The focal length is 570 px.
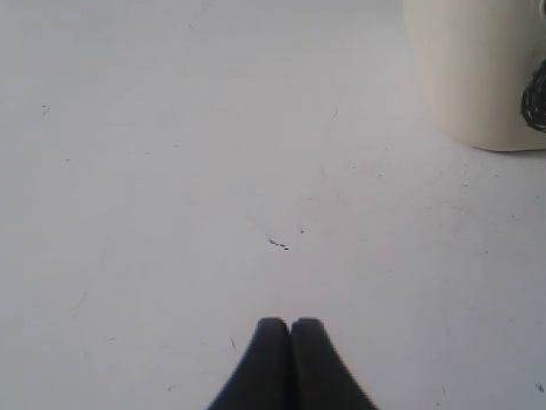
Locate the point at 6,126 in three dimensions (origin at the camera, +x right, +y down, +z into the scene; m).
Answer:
(-0.213, -0.063, 0.465)

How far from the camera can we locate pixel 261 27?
549 mm

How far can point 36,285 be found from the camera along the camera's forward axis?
0.331 metres

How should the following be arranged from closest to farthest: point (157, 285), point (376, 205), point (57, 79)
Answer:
point (157, 285) < point (376, 205) < point (57, 79)

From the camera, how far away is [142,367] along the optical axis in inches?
11.11

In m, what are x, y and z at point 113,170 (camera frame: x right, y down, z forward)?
(-0.113, -0.025, 0.407)

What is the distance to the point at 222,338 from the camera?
0.290 metres

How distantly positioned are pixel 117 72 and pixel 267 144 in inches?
7.22

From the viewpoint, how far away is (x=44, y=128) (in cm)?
45.6

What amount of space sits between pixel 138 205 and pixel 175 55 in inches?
8.02

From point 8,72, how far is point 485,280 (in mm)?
453

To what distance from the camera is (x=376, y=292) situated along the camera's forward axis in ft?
0.990

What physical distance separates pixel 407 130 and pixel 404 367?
0.192 meters

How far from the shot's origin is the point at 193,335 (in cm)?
29.3

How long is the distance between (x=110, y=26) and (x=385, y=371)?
1.523 ft

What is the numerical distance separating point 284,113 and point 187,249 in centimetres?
14.9

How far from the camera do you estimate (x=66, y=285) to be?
0.329 meters

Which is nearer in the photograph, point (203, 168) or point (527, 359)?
point (527, 359)

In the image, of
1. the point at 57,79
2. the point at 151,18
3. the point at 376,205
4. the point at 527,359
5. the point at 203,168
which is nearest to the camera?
the point at 527,359

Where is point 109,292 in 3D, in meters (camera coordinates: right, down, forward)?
(-0.091, 0.049, 0.321)

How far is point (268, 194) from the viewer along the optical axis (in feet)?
1.211

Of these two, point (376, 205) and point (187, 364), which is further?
point (376, 205)
